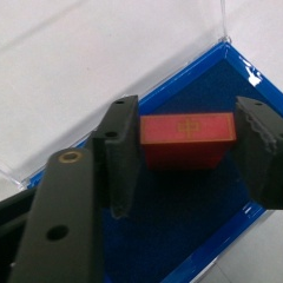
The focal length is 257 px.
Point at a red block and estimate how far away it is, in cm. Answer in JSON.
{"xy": [187, 138], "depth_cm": 9.5}
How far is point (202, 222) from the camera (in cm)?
11.8
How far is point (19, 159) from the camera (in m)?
0.143
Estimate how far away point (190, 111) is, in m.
0.136
